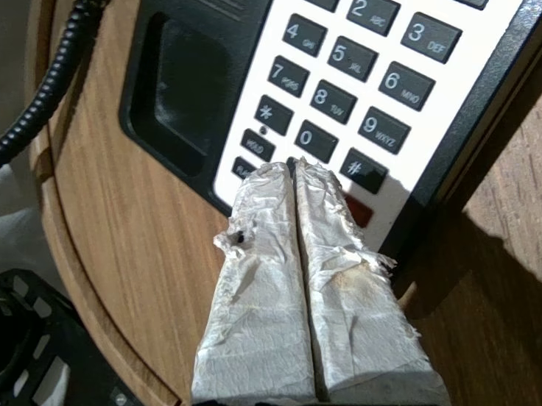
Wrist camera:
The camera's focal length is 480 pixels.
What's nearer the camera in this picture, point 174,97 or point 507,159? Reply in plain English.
Point 507,159 is the nearer one.
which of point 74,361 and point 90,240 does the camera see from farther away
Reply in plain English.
Point 74,361, by depth.
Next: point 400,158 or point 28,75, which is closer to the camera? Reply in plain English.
Point 400,158 is in front.
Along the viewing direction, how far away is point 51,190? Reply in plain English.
Roughly 32 centimetres from the viewpoint.
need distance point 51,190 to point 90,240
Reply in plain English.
About 5 centimetres apart.
